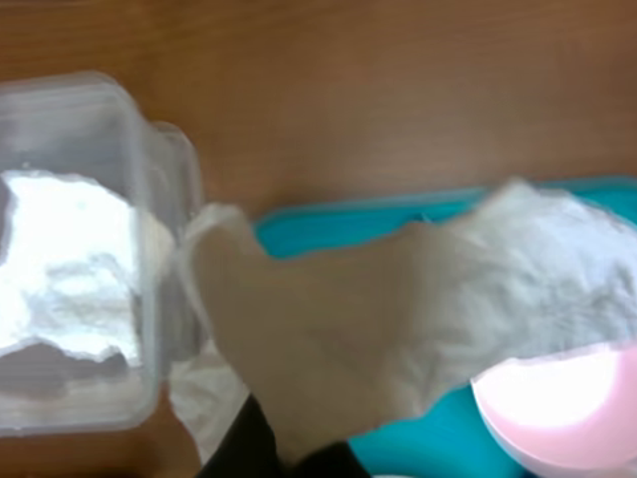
How far back from the lens is pixel <162, 306>? 23 centimeters
Would you say pixel <323, 239> sits under 52 centimeters away from the camera? Yep
For this image, determine the depth of pixel <41, 201>. 28 centimeters
How far away from the viewer does pixel <632, 173> sit? 31 centimeters
Give the depth of pixel <17, 337> relative to the camera. 31 centimeters
